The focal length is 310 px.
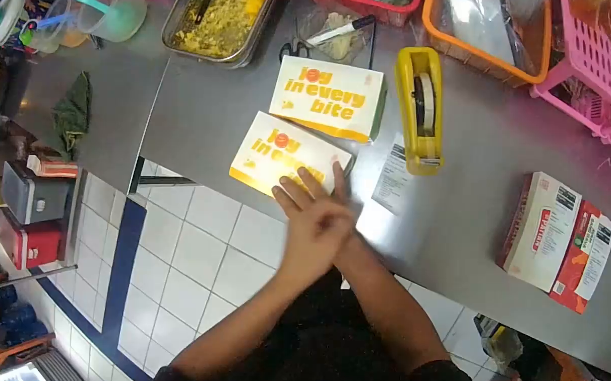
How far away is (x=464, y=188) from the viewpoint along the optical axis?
1.591 ft

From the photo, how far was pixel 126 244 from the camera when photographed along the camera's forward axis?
1686 mm

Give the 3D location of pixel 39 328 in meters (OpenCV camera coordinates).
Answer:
(-2.681, 1.447, 2.093)

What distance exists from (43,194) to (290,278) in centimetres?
202.8

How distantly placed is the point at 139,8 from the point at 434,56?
0.704 metres

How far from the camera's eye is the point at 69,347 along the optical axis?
76.79 inches

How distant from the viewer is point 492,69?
42.7 centimetres

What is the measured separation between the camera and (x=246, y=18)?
0.563 meters

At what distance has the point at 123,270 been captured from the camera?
5.652ft

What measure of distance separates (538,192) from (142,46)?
0.968 meters

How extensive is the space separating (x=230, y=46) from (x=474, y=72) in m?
0.465

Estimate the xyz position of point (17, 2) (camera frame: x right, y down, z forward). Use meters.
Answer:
(-0.949, -0.706, 0.570)

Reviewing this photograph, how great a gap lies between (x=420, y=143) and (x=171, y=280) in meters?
1.603

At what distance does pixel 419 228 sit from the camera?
50.7 cm

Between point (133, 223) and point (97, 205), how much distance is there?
1.063 feet

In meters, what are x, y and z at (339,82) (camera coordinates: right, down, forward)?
(0.058, -0.171, 0.472)

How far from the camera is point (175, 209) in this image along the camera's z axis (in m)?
1.586

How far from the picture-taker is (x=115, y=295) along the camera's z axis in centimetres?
174.7
